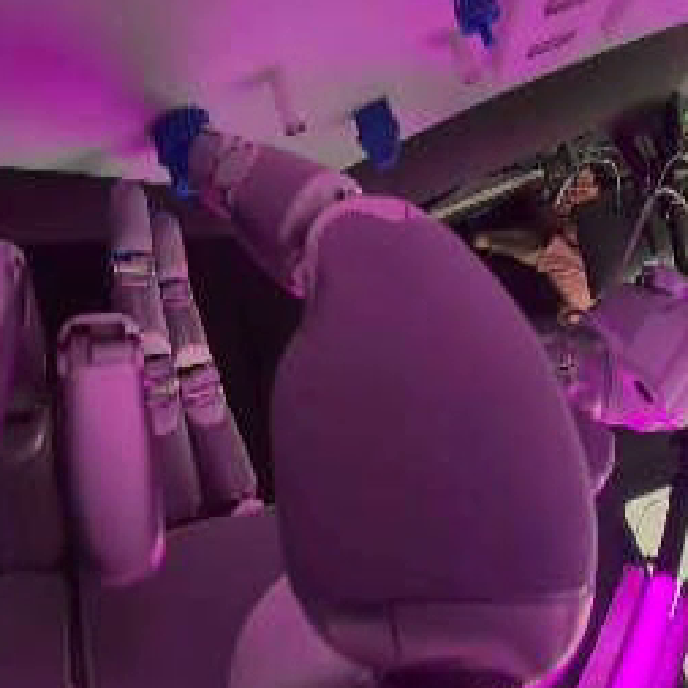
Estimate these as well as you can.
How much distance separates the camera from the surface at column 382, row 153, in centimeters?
16.9 centimeters
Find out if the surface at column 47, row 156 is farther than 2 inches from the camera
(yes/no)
yes
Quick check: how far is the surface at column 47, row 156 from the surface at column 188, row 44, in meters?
0.061 meters
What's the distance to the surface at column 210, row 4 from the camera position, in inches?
2.7 inches
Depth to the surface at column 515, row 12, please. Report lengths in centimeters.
10.8 centimeters
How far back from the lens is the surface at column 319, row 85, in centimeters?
13.1 centimeters
